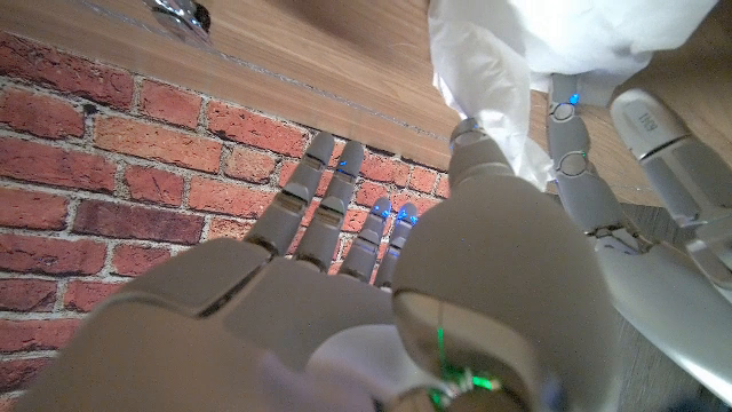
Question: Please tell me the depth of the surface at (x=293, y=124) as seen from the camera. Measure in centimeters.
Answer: 55

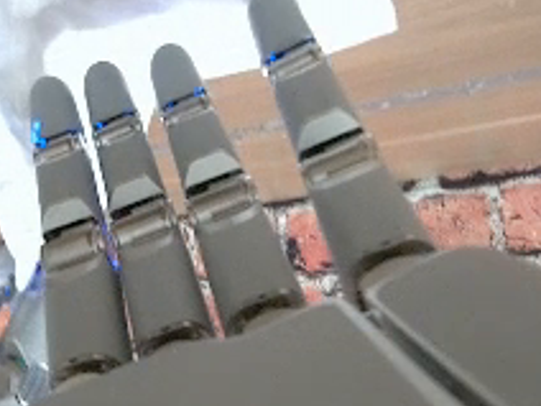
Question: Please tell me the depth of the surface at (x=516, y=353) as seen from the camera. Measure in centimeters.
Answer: 7

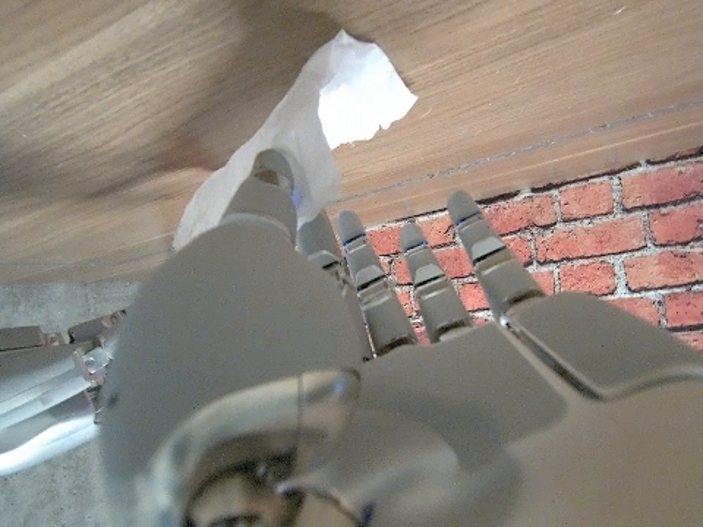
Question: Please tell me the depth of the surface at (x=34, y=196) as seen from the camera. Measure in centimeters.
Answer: 30

